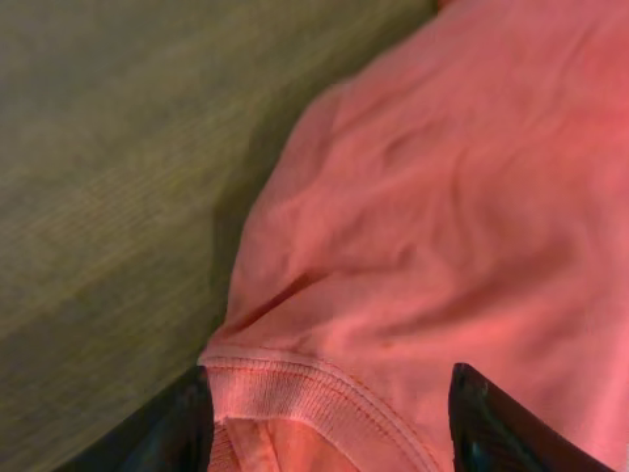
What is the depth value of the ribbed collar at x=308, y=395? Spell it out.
Thirteen centimetres

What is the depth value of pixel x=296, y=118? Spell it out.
Sixteen centimetres

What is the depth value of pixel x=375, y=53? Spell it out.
Sixteen centimetres

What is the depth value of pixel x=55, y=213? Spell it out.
Fifteen centimetres

